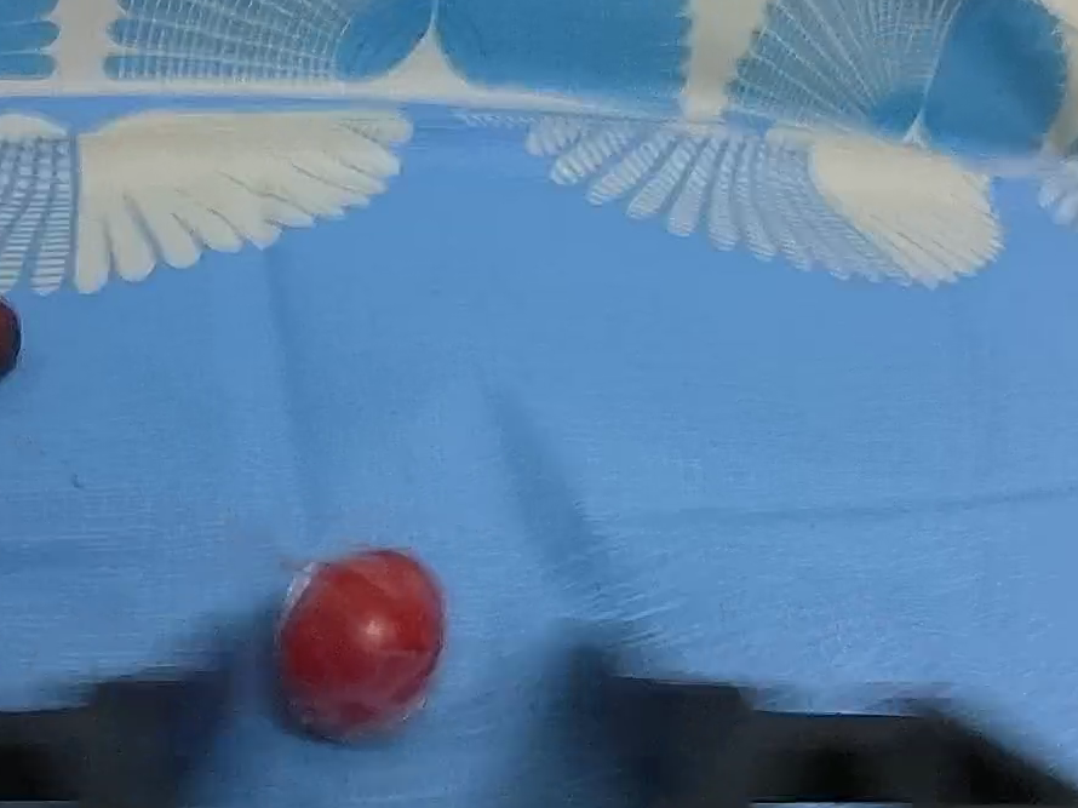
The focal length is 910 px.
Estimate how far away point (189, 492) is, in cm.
18.8
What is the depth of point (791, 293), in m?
0.28
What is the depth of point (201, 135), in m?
0.34
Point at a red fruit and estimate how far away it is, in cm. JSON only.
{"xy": [363, 626], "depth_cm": 14.2}
